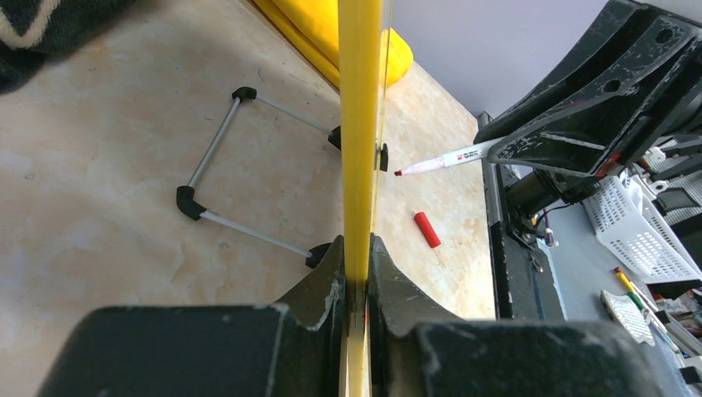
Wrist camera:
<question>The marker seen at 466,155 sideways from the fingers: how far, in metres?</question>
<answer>0.072 metres right, approximately.</answer>
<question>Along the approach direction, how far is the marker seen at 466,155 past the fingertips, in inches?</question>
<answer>3.6 inches ahead.</answer>
